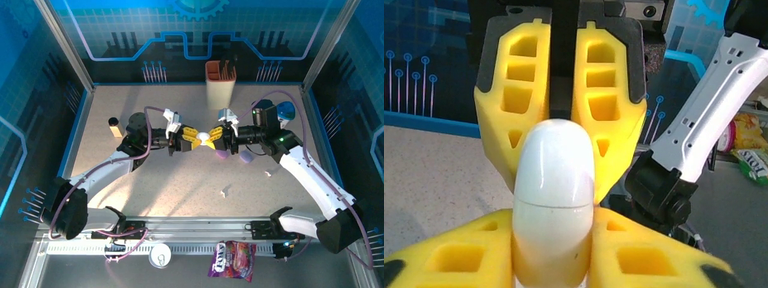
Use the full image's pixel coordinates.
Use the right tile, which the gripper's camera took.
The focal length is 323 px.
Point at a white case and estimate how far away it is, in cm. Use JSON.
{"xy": [554, 203], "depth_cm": 7.2}
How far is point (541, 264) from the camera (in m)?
0.074
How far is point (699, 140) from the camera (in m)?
0.408
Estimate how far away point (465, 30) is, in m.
0.669
